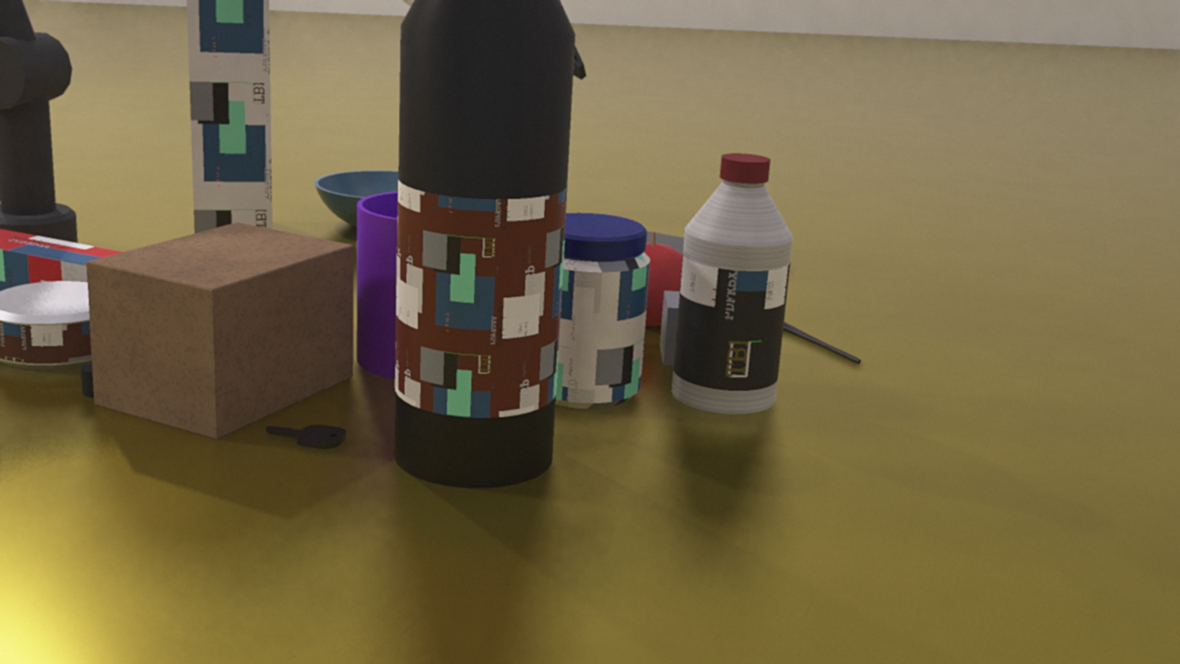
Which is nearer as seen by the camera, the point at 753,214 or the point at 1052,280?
the point at 753,214

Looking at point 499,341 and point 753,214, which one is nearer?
point 499,341

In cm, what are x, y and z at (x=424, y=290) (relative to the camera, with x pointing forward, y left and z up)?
(67.5, 8.4, 2.1)

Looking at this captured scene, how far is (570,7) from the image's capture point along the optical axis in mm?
3455

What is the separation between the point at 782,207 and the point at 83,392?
829 mm

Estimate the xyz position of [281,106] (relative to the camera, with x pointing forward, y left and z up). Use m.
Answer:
(1.876, 0.435, 0.318)

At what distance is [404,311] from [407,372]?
3.3 cm

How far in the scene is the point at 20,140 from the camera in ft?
3.40

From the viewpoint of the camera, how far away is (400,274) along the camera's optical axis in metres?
0.69

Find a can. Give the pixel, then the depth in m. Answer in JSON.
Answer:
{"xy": [45, 326], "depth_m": 0.818}

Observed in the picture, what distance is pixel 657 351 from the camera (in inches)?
36.76

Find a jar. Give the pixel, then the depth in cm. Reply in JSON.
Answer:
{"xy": [602, 311], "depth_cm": 79.6}

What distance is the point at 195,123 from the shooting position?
1.12 meters

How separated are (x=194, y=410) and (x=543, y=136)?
0.847 ft

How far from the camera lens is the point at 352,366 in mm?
846

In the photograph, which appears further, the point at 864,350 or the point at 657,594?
the point at 864,350

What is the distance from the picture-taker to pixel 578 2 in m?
3.46

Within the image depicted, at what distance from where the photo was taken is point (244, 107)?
1129mm

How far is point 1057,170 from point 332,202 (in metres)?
1.02
